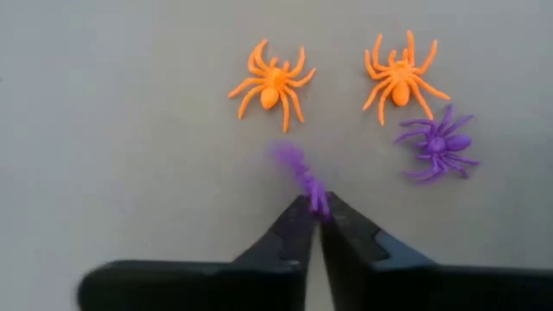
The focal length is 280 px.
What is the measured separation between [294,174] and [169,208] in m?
0.05

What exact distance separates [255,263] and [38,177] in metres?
0.10

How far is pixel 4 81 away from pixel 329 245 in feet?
0.44

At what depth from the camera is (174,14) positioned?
10.4 centimetres

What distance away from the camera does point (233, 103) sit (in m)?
0.10

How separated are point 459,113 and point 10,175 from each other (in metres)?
0.17

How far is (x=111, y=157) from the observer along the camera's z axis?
10.8cm

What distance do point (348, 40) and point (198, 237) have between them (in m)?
0.09

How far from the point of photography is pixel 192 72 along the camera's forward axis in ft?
0.34

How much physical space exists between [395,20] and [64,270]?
6.29 inches

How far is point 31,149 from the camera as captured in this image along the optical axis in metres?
0.11

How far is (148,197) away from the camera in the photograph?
10.8 centimetres

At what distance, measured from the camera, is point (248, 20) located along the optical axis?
0.10 meters

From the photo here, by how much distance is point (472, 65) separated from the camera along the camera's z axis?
0.10 meters

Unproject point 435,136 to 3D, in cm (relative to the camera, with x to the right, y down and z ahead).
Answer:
(5.9, -0.8, 10.4)

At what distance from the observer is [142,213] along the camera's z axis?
0.356ft

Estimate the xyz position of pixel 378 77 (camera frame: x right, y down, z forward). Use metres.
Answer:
(0.036, -0.029, 0.101)

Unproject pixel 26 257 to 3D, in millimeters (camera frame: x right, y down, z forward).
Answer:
(-99, 39, 109)
